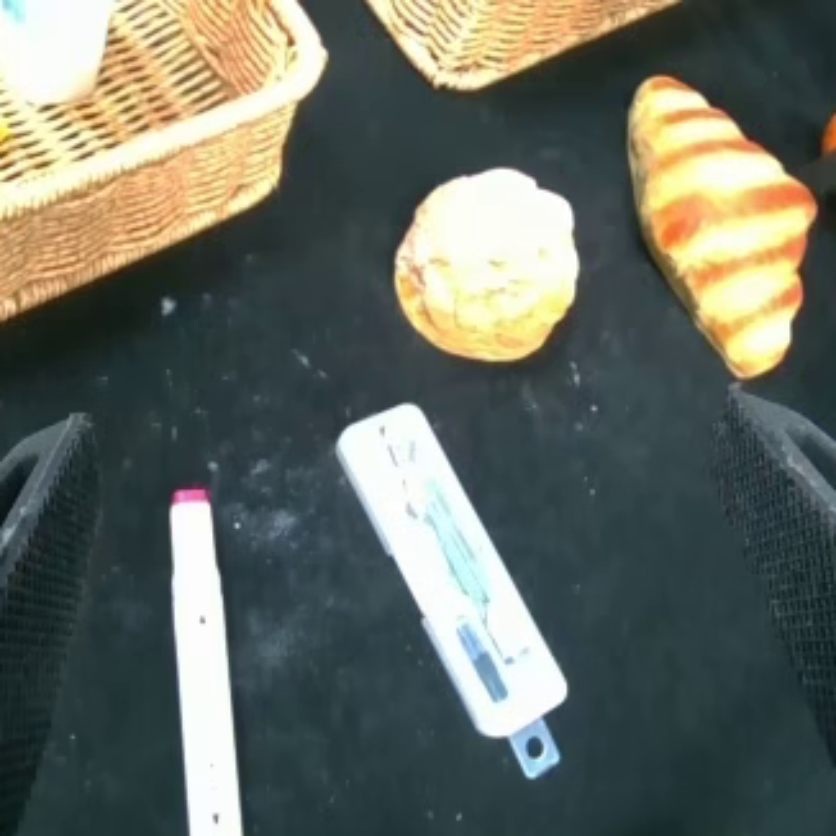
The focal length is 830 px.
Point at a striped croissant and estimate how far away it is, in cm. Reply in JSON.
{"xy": [727, 214], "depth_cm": 36.9}
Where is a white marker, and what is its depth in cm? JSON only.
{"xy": [196, 588], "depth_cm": 27.8}
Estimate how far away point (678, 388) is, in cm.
38.0
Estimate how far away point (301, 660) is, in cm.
29.3
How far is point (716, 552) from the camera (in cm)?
35.6
